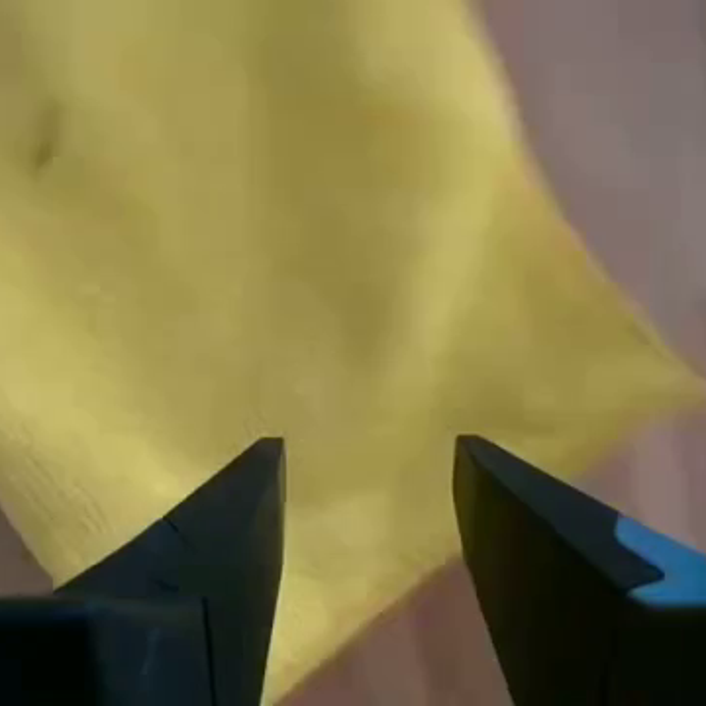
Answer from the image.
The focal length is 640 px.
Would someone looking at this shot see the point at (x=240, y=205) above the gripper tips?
Yes.
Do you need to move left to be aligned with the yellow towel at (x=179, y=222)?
Yes.
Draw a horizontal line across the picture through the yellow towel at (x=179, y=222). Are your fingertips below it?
Yes.
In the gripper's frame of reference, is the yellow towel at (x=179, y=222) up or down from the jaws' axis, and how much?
Up 1.3 inches.
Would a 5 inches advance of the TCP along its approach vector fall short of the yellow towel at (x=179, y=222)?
No.
